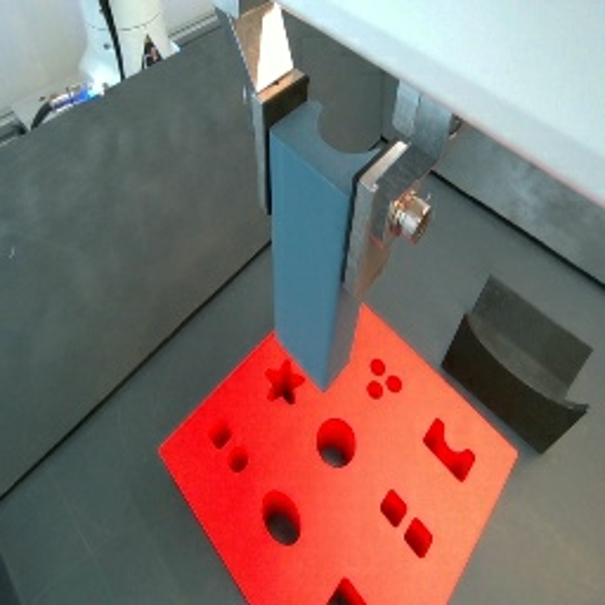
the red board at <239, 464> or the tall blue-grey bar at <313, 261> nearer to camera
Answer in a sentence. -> The tall blue-grey bar is closer.
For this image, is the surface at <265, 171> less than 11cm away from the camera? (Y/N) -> N
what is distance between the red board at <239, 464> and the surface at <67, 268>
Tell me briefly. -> Somewhere around 22.3cm.
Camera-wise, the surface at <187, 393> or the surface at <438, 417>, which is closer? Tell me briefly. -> Should be the surface at <438, 417>.
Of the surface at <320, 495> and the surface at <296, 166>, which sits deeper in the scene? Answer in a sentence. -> That's the surface at <320, 495>.
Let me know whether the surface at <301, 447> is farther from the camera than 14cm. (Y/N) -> Y
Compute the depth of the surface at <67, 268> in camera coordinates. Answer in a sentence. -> I'd say 36.2cm.
